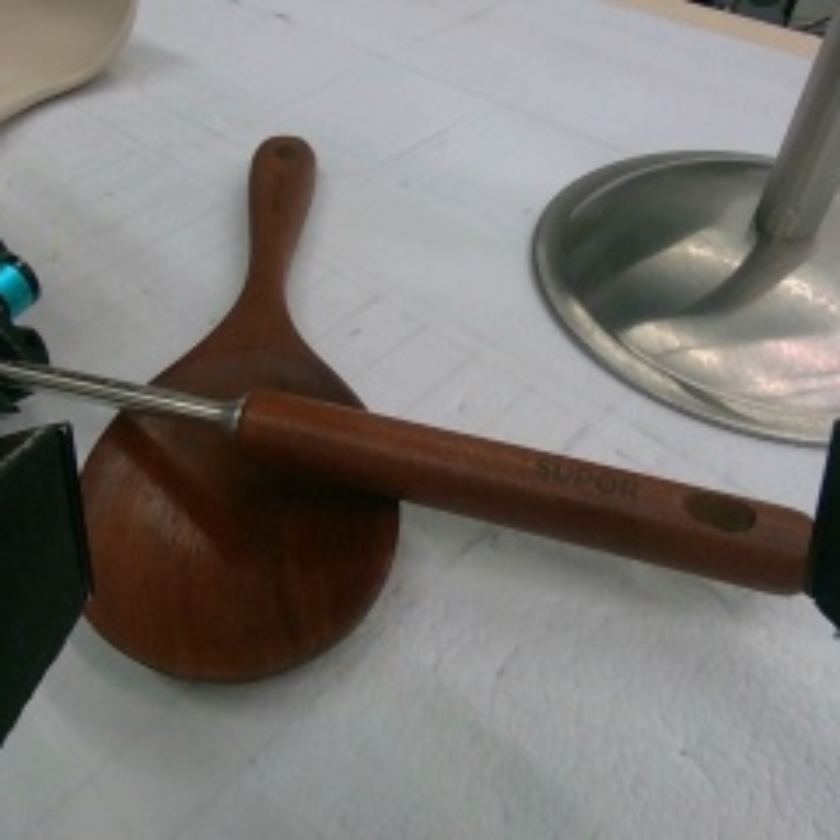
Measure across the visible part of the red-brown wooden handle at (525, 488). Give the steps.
True size ≈ 1.6 cm
Edges: (517, 526), (535, 451)
Size in the image = √((535 - 517)² + (526 - 451)²) = 77 px
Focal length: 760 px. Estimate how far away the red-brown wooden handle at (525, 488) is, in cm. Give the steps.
Distance from the camera = focal length × true size / size in the image = 760 × 1.6 / 77 = 15.8 cm
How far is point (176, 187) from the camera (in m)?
0.288
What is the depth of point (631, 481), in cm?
15.6
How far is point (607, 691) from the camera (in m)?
0.156
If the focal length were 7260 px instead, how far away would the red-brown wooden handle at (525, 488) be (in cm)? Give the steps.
Distance from the camera = focal length × true size / size in the image = 7260 × 1.6 / 77 = 150.9 cm
